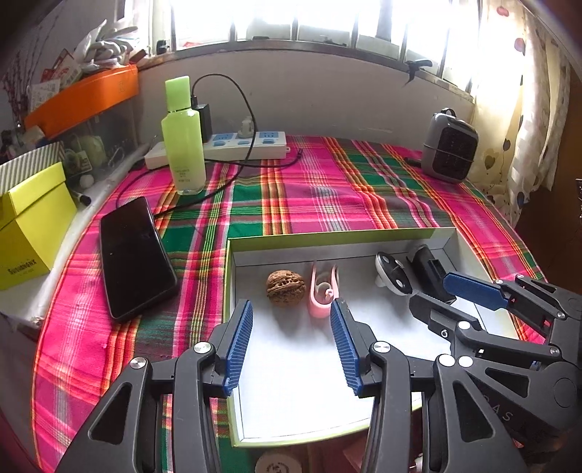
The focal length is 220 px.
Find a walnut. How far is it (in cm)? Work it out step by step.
Location: (286, 286)
Opposite edges: (266, 288), (305, 288)
Size in the image = 305 - 266 = 39 px
Real size ≈ 2.9 cm
Distance = focal length · real size / size in the image = 220 · 2.9 / 39 = 16.4 cm
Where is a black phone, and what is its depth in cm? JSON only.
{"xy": [140, 276], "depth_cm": 17.1}
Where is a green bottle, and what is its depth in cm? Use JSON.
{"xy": [180, 125], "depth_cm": 20.7}
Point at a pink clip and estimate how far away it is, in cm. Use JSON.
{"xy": [324, 289], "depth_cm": 17.2}
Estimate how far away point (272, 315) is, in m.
0.167
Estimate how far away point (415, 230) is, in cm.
19.5
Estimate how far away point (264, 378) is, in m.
0.134
